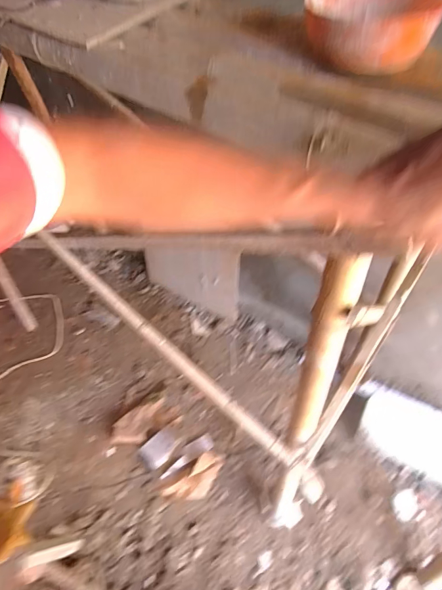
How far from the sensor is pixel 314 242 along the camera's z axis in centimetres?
51.1

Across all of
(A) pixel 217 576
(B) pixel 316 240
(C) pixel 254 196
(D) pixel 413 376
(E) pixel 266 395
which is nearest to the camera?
(C) pixel 254 196

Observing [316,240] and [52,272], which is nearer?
[316,240]

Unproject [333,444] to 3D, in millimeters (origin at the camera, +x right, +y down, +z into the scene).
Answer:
(468, 614, 1523)

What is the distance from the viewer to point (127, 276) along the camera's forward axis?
2.132 m

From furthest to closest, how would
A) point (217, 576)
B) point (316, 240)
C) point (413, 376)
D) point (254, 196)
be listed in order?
point (413, 376), point (217, 576), point (316, 240), point (254, 196)

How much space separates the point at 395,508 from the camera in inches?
53.26

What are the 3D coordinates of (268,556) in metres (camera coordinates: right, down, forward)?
(0.169, 0.906, 1.311)

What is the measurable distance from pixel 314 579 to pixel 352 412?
580 mm

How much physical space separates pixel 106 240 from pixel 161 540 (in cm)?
111.8

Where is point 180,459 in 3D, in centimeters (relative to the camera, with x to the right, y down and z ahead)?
(-15.8, 65.4, 149.9)

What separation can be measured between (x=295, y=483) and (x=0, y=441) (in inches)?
47.37

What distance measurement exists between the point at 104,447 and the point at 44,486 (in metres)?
0.240

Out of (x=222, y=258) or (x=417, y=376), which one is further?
(x=222, y=258)

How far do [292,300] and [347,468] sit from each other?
73.5 cm

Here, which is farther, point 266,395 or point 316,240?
point 266,395

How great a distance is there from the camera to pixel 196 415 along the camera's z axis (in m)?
1.625

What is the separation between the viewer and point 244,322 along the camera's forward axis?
6.176 ft

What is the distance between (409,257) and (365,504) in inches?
41.24

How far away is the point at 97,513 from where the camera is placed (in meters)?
1.411

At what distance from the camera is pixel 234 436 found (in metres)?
1.538

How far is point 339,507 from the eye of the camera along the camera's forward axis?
1.377 meters

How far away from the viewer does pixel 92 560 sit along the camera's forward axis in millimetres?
1310
